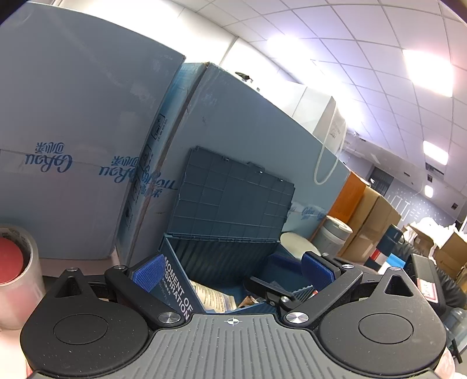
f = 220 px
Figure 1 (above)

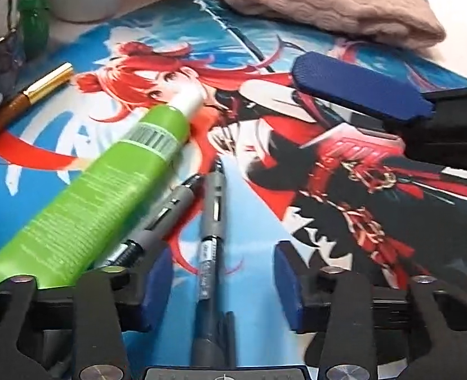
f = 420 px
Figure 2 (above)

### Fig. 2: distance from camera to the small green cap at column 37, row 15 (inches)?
9.6 inches.

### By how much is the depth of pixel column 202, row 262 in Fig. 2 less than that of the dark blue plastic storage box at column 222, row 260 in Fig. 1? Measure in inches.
5.3 inches.

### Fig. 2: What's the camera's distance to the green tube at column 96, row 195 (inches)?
6.7 inches.

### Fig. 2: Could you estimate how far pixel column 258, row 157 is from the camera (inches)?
9.1 inches.

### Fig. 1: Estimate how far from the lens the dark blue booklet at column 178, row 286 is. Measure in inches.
7.6 inches.

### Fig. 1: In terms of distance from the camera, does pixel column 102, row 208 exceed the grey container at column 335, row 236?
No.

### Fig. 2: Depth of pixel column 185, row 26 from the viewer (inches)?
13.5 inches.

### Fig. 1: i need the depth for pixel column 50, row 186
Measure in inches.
6.4 inches.

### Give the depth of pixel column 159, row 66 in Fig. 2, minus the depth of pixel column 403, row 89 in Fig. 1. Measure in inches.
-66.0 inches.

